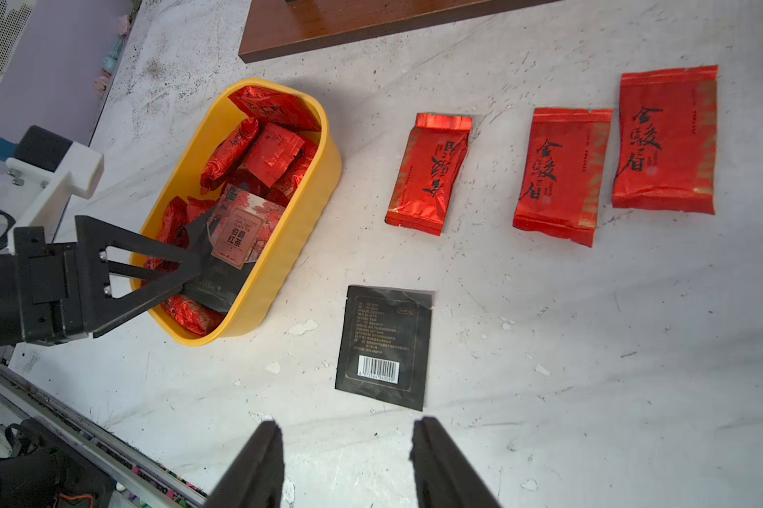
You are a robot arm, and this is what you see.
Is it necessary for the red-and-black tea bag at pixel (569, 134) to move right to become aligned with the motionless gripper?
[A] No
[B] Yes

A

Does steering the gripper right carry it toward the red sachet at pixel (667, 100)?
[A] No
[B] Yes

B

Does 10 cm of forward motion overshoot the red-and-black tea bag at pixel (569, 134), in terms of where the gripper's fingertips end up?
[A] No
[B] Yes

A

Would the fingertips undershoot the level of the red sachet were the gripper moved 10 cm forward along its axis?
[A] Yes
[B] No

A

